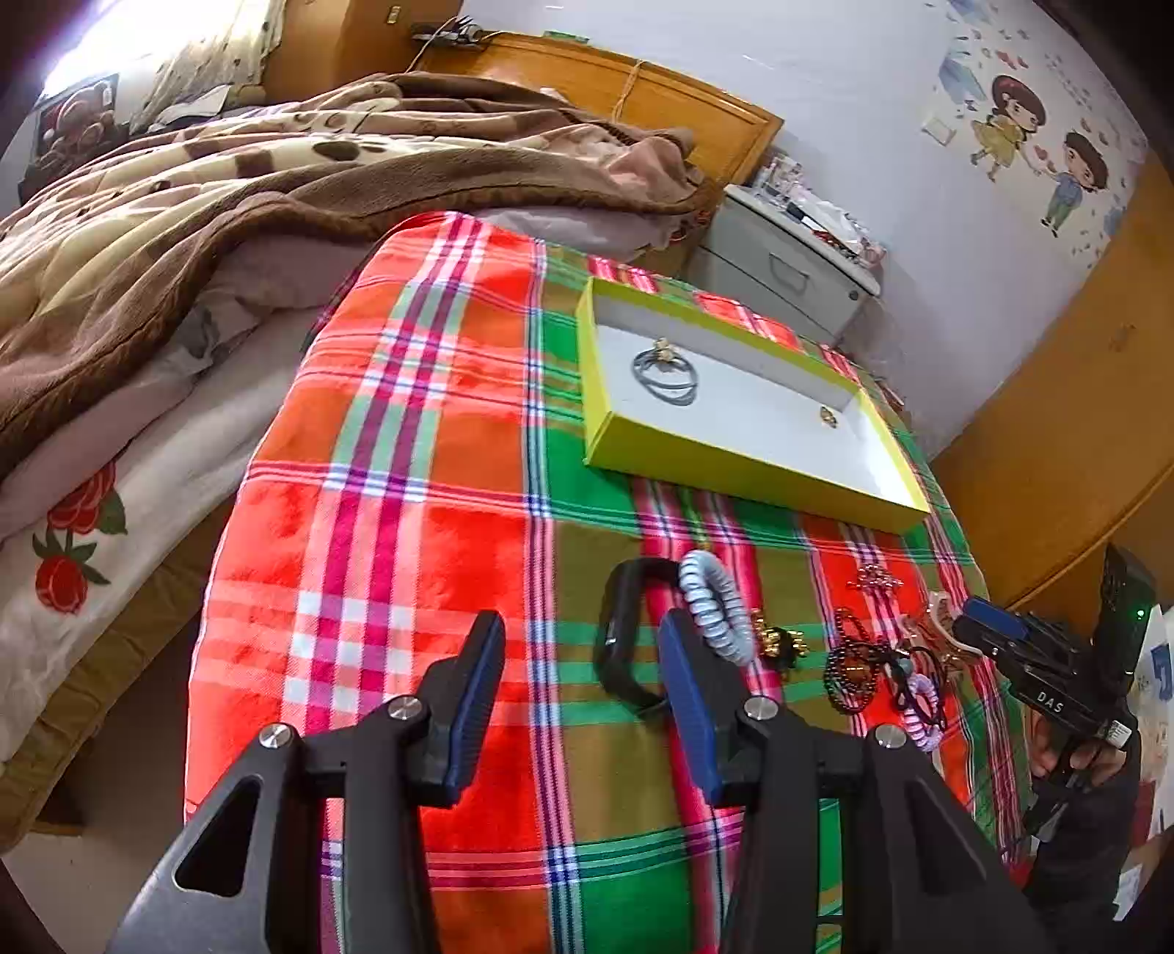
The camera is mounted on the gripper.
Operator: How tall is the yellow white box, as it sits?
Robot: About 32 millimetres
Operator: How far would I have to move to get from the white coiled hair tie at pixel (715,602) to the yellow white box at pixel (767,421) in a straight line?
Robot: About 194 millimetres
